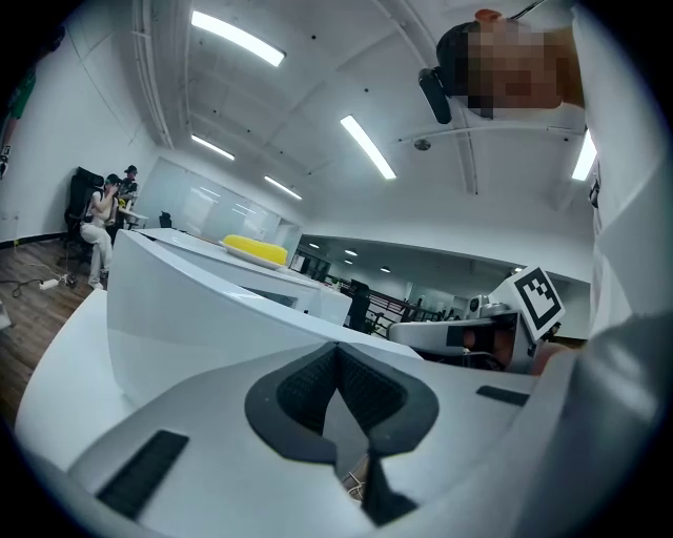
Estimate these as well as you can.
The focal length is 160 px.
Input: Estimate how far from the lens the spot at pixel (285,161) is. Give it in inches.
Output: 162.1 in
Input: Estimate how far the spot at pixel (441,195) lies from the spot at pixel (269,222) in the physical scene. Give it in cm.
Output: 494.3 cm
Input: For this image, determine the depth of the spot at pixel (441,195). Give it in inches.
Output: 110.5 in
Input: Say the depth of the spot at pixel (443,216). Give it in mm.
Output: 2749 mm
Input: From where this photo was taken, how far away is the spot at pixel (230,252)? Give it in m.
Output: 0.317 m
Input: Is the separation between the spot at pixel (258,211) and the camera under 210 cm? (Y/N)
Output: N
